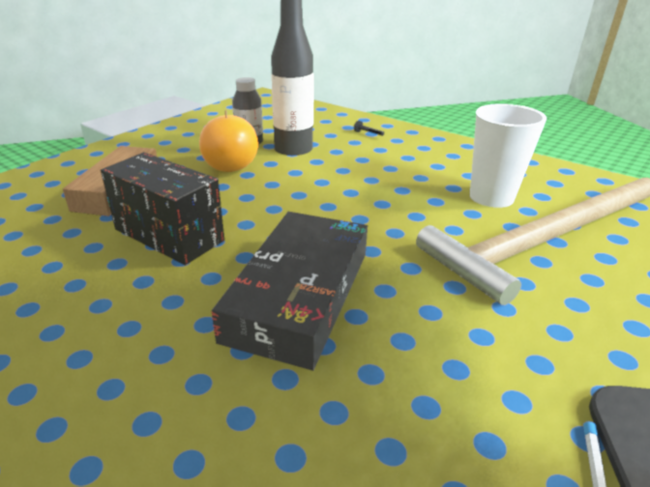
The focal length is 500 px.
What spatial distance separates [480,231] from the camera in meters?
0.574

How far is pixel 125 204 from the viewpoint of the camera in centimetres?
52.0

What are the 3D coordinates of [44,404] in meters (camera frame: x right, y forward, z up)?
(-0.210, 0.356, -0.121)

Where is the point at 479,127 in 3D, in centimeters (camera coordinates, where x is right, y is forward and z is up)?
(17.5, 58.4, 13.4)

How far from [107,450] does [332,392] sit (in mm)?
163

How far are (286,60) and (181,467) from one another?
0.530 m

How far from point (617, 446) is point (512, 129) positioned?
13.30 inches

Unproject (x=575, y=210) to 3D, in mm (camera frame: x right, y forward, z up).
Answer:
(272, 567, 37)

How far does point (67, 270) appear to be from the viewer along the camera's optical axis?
495 millimetres

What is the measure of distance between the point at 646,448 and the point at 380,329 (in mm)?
196

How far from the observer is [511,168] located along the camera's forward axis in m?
0.588

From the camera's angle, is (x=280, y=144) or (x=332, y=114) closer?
(x=280, y=144)

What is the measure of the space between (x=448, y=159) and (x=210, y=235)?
0.387 meters

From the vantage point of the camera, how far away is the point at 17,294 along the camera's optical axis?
0.461 meters

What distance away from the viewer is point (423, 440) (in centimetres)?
34.6

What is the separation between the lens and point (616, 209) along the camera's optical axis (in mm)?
599

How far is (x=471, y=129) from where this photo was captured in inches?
110.00

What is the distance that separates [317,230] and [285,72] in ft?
0.954

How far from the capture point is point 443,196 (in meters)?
0.643
